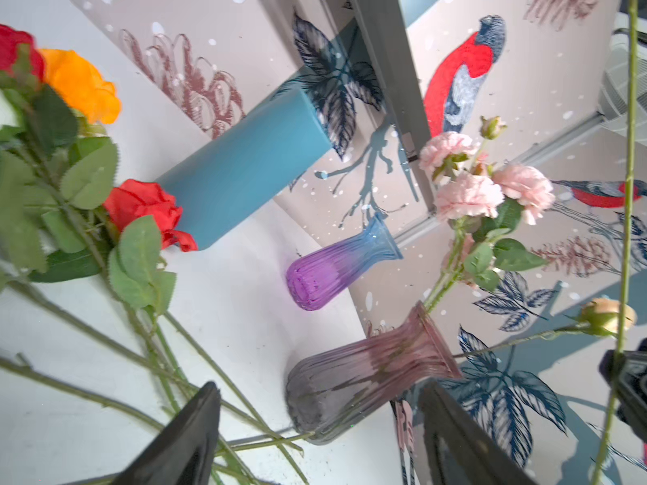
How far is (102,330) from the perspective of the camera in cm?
21.1

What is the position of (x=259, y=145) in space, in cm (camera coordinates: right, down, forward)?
(-6.6, -9.4, 27.8)

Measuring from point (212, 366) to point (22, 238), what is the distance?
186 millimetres

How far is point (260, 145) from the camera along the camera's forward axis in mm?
278

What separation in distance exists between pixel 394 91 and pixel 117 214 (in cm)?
43.7

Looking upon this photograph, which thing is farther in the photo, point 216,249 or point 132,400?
point 216,249

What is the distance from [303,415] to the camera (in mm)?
357

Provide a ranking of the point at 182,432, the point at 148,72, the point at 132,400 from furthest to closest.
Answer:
the point at 148,72
the point at 132,400
the point at 182,432

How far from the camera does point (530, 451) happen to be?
2.069 feet

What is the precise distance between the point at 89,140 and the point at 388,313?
0.869 metres

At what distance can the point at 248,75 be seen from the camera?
530 millimetres

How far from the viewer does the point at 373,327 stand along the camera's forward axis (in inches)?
36.93

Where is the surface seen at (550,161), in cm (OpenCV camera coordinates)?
(72.9, -24.5, 88.4)

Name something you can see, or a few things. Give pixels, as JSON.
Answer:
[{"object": "smoky pink glass vase", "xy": [361, 378]}]

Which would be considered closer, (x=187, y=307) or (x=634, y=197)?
(x=187, y=307)

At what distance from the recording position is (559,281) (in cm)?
72.9

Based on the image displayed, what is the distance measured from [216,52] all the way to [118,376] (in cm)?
50.7

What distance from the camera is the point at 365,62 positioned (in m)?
0.579
